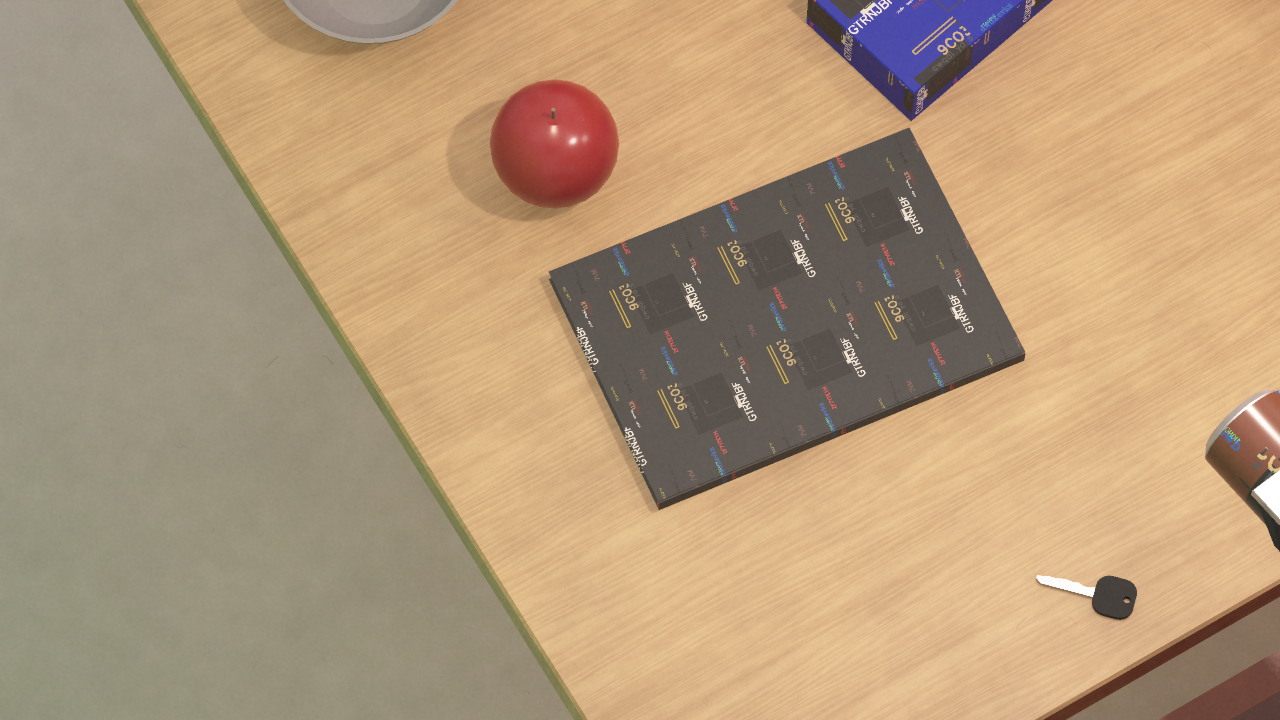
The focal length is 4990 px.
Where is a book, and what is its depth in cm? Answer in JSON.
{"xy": [785, 317], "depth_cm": 292.0}
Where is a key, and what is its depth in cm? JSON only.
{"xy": [1101, 594], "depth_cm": 285.9}
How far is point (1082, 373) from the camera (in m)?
2.919
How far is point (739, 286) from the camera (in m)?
2.928
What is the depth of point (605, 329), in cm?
291.7
